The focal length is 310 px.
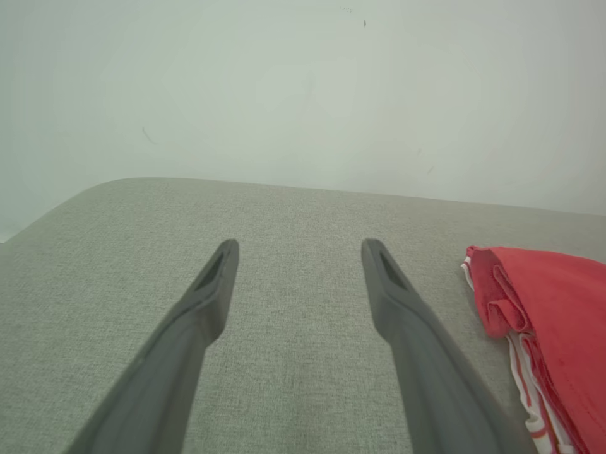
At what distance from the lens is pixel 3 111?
1.959 ft

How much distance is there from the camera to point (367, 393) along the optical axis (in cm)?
19.7

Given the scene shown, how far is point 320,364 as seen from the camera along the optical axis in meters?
0.212

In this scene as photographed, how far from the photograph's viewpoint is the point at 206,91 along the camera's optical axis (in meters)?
0.586

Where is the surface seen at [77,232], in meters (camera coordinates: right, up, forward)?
(-0.254, -0.007, 0.335)

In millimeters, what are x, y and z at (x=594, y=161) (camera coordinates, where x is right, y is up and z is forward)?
(624, 140, 643)

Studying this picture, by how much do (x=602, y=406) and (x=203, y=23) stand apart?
68.6cm

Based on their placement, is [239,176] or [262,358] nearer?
[262,358]

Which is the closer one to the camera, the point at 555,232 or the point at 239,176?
the point at 555,232

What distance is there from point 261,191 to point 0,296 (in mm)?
314

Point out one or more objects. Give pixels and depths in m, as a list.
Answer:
- garment (586, 327): 0.205 m

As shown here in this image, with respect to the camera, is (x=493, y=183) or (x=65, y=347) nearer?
(x=65, y=347)

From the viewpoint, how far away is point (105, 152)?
0.639 meters

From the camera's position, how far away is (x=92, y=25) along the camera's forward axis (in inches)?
20.96

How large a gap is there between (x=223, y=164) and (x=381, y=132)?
33.0 centimetres

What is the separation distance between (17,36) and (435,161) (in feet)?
2.751

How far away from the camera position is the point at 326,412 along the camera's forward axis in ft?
0.611

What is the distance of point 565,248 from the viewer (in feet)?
1.220
